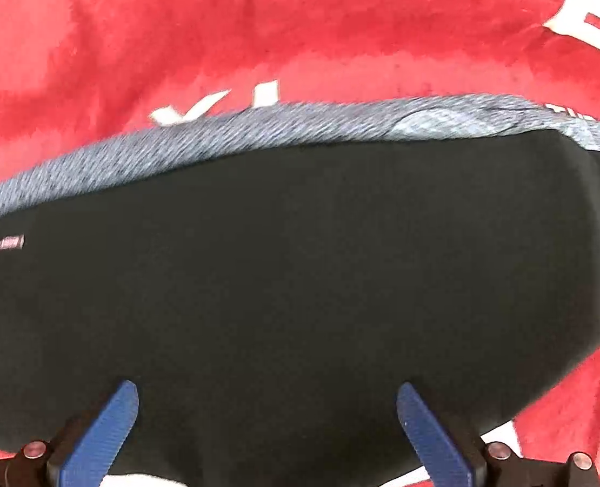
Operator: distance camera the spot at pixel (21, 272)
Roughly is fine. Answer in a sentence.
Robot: Relative to the camera, the spot at pixel (21, 272) sits at a depth of 0.15 m.
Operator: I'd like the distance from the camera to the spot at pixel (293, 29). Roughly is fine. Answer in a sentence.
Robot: From the lens, the spot at pixel (293, 29) is about 0.19 m away.
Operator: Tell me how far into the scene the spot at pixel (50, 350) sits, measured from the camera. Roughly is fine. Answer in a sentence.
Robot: The distance from the camera to the spot at pixel (50, 350) is 0.13 m.
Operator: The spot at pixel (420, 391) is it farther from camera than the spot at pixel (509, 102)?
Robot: No
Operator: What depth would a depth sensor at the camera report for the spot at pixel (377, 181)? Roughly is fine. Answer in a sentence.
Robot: From where the picture was taken, the spot at pixel (377, 181) is about 0.16 m away.
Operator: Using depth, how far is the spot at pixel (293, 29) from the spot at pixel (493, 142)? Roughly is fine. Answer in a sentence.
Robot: The spot at pixel (293, 29) and the spot at pixel (493, 142) are 0.15 m apart.
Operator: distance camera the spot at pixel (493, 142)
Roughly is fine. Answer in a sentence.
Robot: Seen from the camera, the spot at pixel (493, 142) lies at a depth of 0.18 m.
